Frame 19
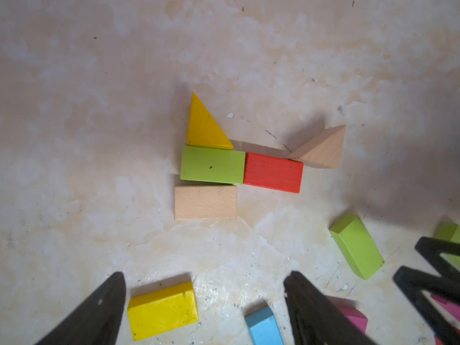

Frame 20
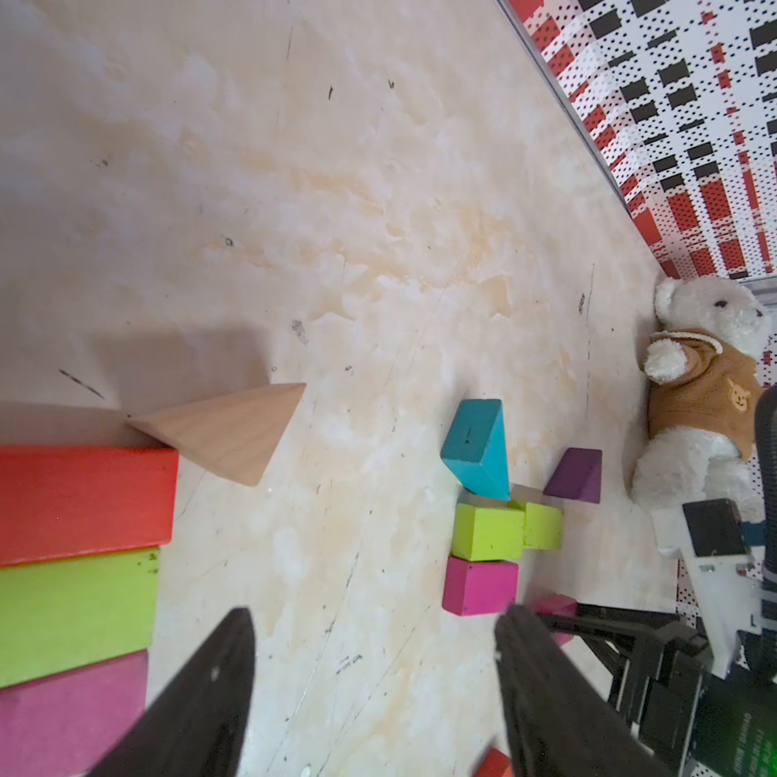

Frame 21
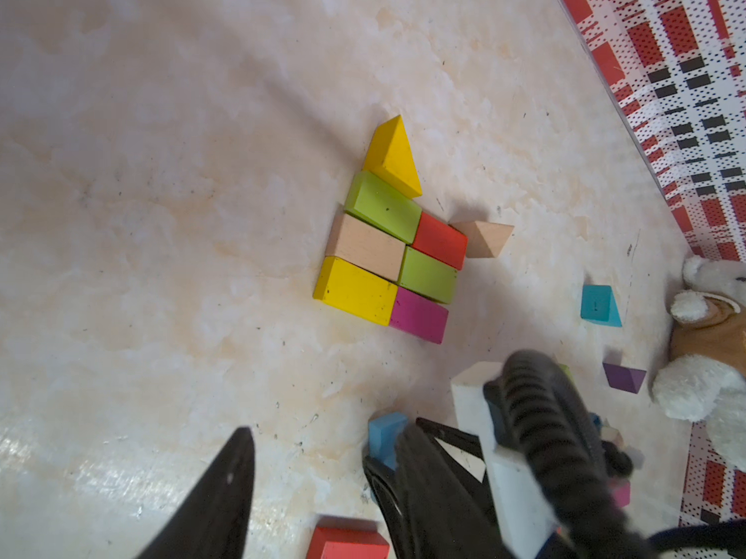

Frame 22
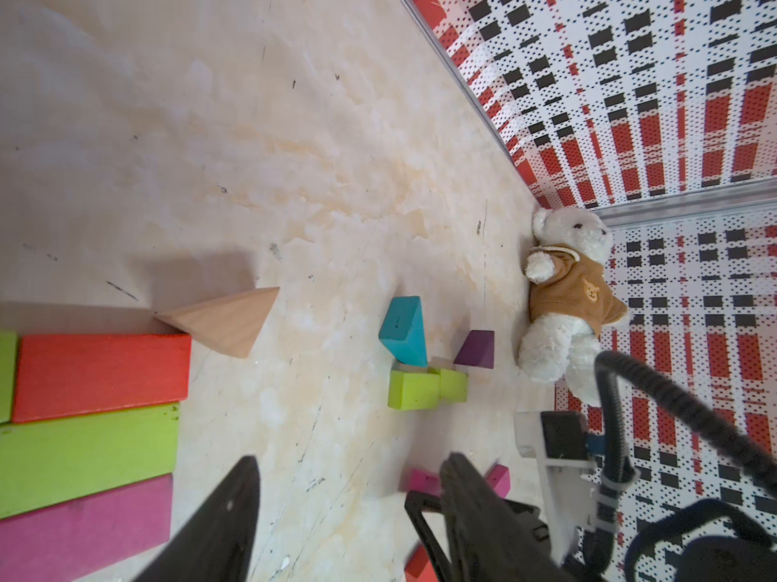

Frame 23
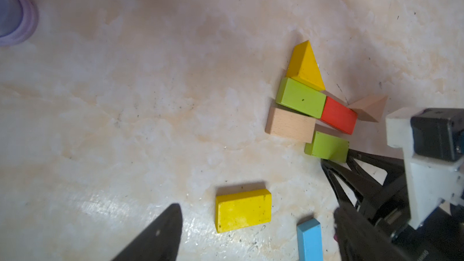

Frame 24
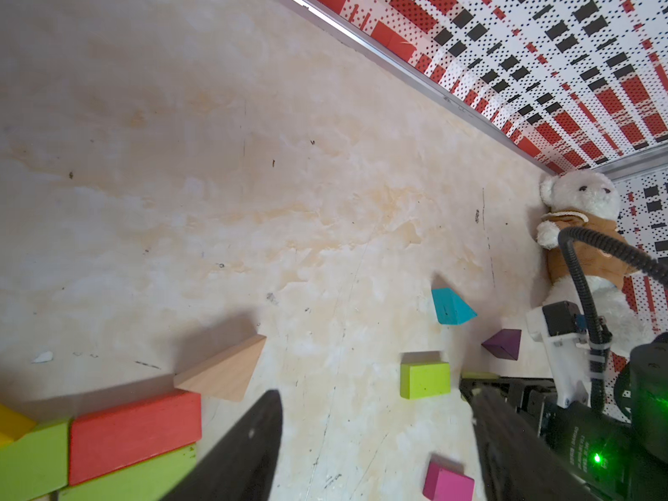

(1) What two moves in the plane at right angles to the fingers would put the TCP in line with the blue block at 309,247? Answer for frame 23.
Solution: 2.5 inches to the right / 6.6 inches down
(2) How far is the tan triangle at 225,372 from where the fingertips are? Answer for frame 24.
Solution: 5.3 inches
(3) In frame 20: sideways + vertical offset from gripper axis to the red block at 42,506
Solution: 3.6 inches to the left / 0.2 inches up
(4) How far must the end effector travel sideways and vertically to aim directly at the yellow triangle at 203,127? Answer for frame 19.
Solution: 0.0 inches to the left / 1.7 inches up
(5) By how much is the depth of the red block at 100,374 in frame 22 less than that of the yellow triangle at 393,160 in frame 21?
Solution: 4.1 inches
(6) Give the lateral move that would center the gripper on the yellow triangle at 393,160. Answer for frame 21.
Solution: 1.9 inches to the right
